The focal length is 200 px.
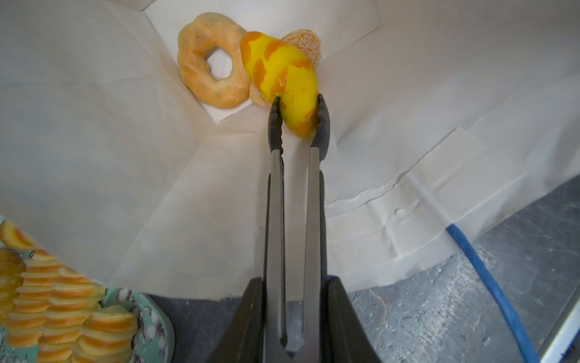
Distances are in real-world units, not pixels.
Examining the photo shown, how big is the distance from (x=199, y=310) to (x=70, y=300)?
0.568 feet

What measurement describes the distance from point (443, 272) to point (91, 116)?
1.015ft

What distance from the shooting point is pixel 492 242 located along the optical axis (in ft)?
0.63

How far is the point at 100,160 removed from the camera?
0.414 feet

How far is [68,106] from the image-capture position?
0.396 ft

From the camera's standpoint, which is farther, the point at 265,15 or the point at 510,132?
the point at 265,15

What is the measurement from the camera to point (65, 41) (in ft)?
0.43

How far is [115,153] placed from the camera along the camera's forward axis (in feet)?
0.45

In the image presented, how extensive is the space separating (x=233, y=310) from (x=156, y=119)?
215 millimetres

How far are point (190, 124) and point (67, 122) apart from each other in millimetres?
109

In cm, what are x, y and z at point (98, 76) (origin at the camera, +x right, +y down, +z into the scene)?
(-14.1, -6.7, 14.6)

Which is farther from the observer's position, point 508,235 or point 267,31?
point 267,31

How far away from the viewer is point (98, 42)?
15.4 centimetres

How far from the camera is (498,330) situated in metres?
0.17

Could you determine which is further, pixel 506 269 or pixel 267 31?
pixel 267 31

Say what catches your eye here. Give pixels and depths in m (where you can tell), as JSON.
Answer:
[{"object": "sesame bun", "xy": [306, 42], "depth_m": 0.234}, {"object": "ring doughnut", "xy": [211, 61]}, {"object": "yellow-orange croissant", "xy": [282, 78], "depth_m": 0.162}]

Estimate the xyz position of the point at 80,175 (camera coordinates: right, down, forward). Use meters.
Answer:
(-0.120, 0.000, 0.113)

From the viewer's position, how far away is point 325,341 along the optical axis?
0.07 metres
